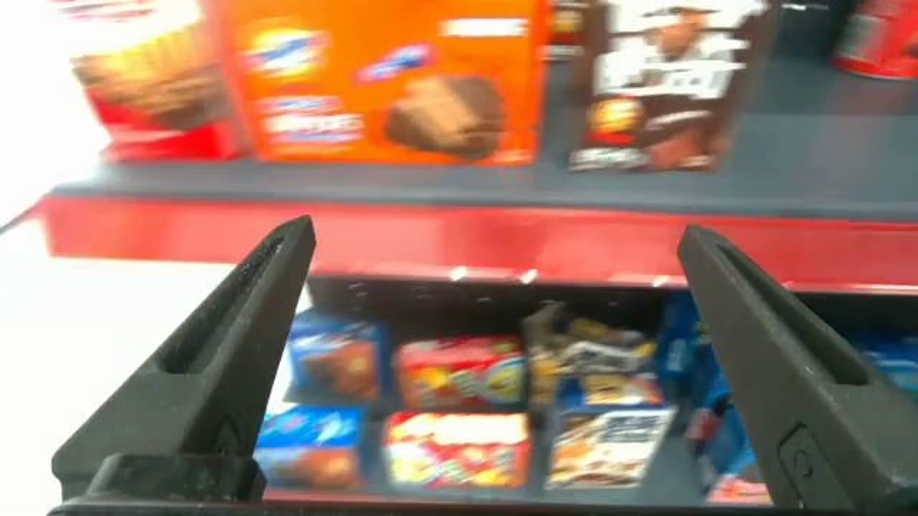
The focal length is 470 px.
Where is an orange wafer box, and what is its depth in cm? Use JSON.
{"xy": [387, 80], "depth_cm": 27.5}
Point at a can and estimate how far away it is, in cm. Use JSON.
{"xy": [878, 49], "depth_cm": 41.7}
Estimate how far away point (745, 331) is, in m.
0.10
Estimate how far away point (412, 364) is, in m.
0.57
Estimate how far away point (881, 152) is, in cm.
32.4
